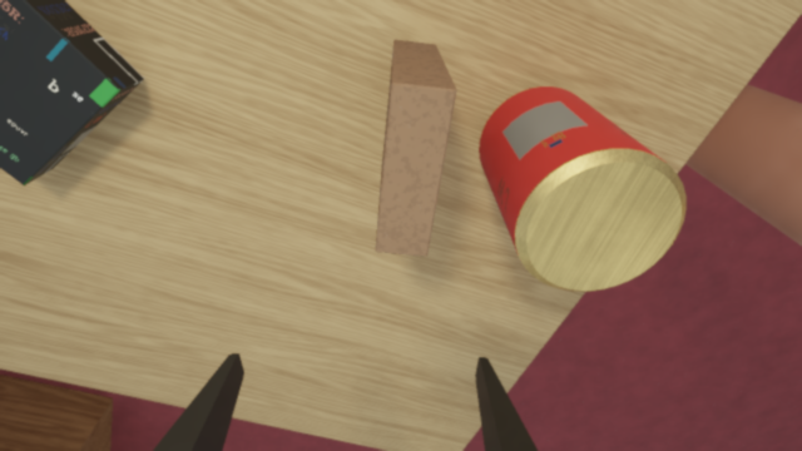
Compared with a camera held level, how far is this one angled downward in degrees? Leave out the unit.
59
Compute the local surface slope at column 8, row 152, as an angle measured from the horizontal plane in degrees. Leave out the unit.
0
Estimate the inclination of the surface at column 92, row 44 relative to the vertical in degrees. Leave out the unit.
0
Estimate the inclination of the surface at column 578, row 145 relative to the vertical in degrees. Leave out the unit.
0
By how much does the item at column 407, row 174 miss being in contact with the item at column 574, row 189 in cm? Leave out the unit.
4
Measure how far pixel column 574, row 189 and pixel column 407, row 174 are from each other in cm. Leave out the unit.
7
